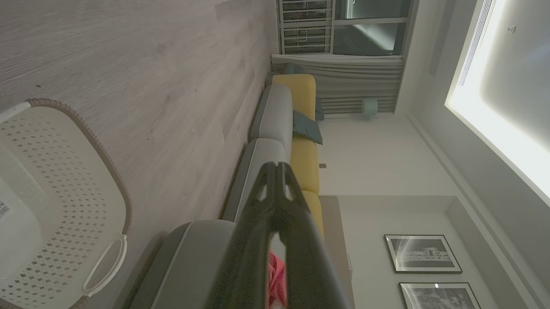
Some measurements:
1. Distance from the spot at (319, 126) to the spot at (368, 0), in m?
About 2.24 m.
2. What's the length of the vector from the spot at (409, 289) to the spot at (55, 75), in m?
About 2.84 m, straight-line.
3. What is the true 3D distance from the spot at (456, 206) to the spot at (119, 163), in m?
Close to 3.32 m.
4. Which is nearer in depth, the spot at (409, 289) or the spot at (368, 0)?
the spot at (409, 289)
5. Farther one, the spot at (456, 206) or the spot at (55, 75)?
The spot at (456, 206) is further.
